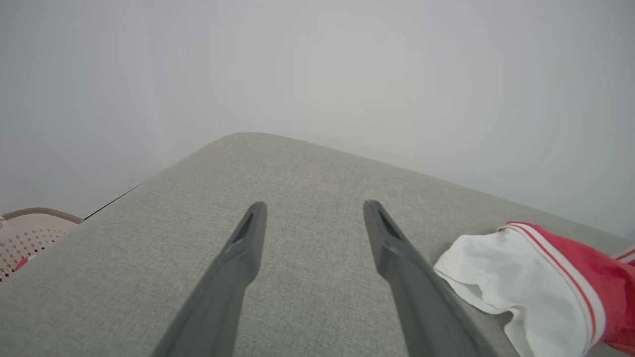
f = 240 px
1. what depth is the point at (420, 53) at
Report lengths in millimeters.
489 millimeters
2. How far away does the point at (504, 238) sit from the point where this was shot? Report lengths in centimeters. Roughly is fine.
25 centimeters
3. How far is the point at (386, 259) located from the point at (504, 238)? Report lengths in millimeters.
244 millimeters
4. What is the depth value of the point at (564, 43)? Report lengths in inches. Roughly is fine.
17 inches
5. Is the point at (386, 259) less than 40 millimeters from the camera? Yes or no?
no
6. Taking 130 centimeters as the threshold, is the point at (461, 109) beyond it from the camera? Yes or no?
no
